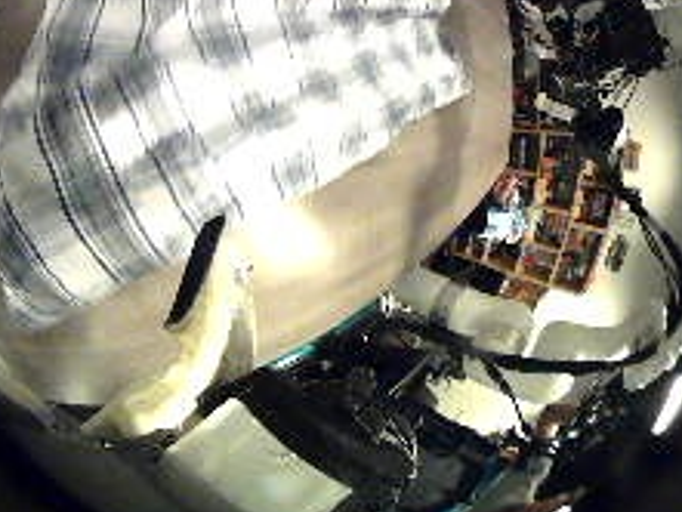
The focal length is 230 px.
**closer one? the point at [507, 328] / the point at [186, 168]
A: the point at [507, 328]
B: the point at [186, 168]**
B

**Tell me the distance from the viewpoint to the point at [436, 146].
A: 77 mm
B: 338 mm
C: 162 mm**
B

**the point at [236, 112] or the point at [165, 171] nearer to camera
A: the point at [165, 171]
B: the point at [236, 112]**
A

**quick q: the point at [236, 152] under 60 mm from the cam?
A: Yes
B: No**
B

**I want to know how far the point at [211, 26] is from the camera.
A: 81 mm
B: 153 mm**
A

